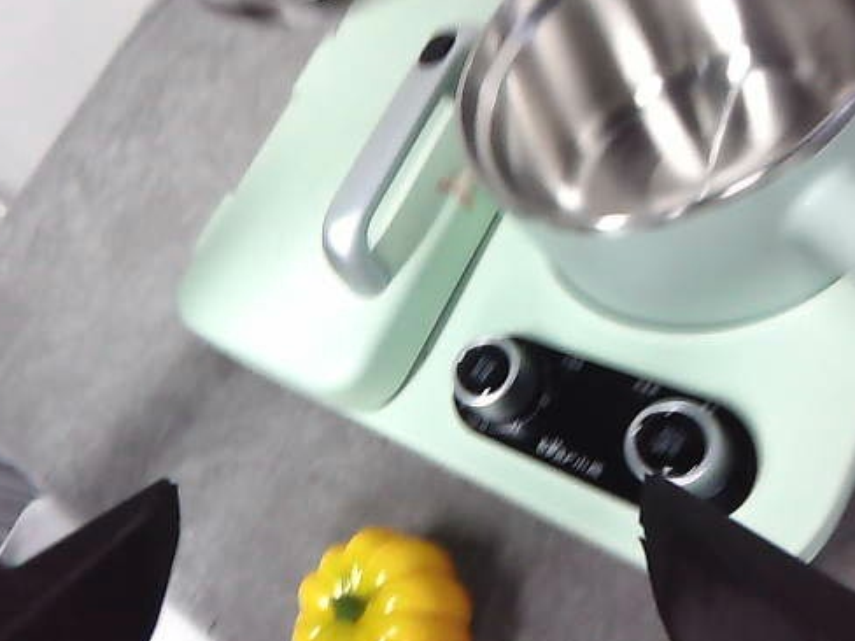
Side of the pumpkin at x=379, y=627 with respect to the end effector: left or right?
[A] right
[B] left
B
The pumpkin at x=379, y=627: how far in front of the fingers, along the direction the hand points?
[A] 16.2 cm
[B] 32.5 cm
A
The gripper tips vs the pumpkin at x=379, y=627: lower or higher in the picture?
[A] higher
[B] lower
A
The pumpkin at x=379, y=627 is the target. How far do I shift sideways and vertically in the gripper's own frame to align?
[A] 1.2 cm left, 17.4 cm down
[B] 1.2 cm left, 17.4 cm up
A
